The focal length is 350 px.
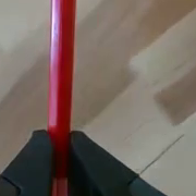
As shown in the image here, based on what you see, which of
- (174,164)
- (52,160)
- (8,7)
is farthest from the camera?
(174,164)

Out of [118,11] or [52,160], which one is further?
[118,11]

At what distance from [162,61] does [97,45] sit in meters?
0.036

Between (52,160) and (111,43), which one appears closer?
(52,160)

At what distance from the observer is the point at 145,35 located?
19.1 centimetres

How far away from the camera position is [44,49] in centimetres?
18.2

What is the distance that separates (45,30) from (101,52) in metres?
0.032

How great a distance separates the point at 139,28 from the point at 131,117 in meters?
0.046

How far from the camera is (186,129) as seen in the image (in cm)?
20.0

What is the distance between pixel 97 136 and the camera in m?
0.191

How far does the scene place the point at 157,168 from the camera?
0.199 meters

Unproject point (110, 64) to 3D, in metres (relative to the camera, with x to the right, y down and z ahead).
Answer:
(0.006, -0.017, 0.189)

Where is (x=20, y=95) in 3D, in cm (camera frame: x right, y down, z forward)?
(-4.1, -0.1, 18.1)

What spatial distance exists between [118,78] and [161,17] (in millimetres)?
39

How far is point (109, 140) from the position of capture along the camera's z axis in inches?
7.57

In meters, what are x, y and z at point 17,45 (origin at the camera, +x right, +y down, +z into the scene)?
(-0.042, -0.027, 0.179)

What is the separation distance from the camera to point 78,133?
0.105m

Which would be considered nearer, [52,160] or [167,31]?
[52,160]

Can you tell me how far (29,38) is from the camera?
0.180 meters

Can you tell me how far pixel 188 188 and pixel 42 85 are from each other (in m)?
0.097

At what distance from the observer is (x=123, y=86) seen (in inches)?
7.53

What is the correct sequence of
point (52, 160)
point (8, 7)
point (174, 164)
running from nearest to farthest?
point (52, 160)
point (8, 7)
point (174, 164)

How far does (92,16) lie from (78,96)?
0.137 feet
